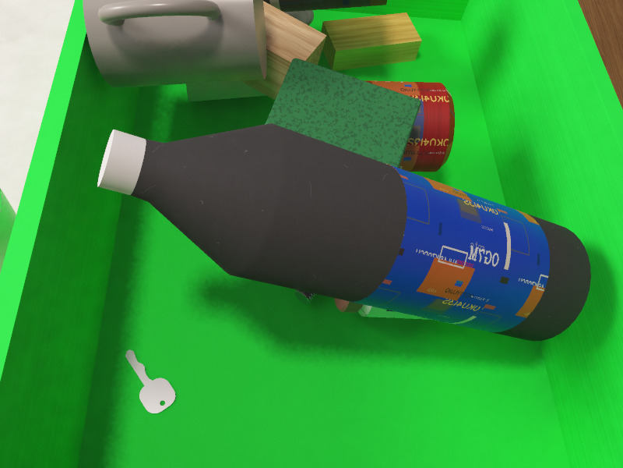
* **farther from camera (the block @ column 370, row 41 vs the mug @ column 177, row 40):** the block
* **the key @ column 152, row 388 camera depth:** 437mm
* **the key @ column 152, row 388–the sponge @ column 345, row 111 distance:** 255mm
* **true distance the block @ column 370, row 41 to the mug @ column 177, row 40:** 300mm
